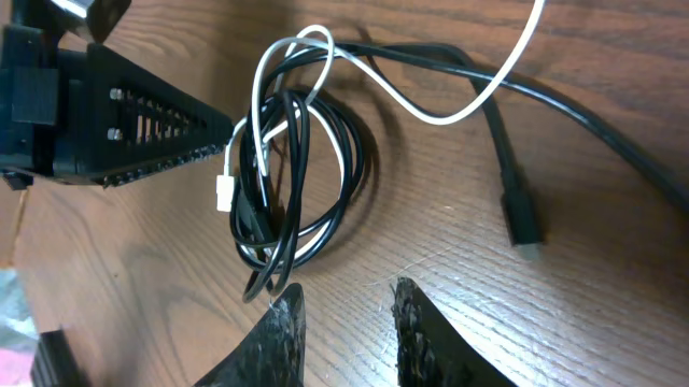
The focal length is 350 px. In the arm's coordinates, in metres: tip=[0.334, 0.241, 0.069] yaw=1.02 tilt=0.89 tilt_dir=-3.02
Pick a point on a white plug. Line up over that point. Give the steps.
White plug: pixel (226, 181)
Spot straight below the gripper: (448, 301)
Error right in the image ≈ -0.157 m
Error up in the image ≈ 0.076 m
Image right, in the arm's axes = (cos(yaw), sin(yaw)) = (cos(1.02), sin(1.02)) = (0.523, 0.852)
Image up, in the arm's axes = (-sin(yaw), cos(yaw)) = (-0.852, 0.523)
Move = error right × image right + error up × image up = -0.157 × (0.523, 0.852) + 0.076 × (-0.852, 0.523) = (-0.147, -0.094) m
New position = tip + move = (0.334, 0.241) + (-0.147, -0.094) = (0.187, 0.147) m
Distance to move = √((-0.147)² + (-0.094)²) = 0.174 m
Lined up already (within 0.02 m)? 0.174 ≥ 0.02, so no
